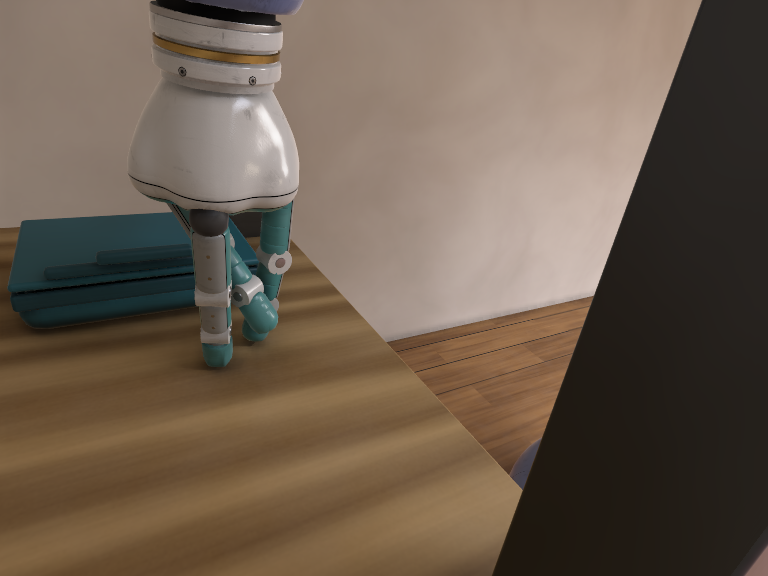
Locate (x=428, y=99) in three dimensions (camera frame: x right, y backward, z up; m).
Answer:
(0.135, -1.441, 0.570)

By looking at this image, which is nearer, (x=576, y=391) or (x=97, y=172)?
(x=576, y=391)

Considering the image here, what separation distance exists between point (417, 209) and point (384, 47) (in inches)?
20.17

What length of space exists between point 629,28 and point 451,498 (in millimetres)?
1995

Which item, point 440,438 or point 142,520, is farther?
point 440,438

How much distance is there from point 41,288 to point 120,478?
0.151 m

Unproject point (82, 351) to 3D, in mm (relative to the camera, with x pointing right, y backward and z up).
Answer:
(-195, -308, -41)

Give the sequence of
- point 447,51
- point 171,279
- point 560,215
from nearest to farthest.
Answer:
1. point 171,279
2. point 447,51
3. point 560,215

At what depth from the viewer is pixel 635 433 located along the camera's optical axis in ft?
0.353

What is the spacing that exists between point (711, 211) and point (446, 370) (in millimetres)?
1666

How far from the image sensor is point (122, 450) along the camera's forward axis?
9.58 inches

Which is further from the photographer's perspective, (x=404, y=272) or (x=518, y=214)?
(x=518, y=214)

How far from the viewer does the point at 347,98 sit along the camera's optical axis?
131.5cm

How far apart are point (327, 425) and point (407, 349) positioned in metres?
1.541

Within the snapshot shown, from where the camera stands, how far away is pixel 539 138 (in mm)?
1743

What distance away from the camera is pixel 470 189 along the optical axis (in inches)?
66.52

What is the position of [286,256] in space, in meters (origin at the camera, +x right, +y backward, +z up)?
(-0.064, -0.312, 0.021)

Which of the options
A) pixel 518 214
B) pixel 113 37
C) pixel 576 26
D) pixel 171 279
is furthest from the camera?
pixel 518 214

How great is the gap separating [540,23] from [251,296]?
1.597 m

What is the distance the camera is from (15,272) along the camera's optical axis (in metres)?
0.310

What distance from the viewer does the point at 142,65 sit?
105.0 cm

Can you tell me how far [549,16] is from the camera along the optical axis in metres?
1.522

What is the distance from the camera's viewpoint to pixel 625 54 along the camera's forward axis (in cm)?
176.5
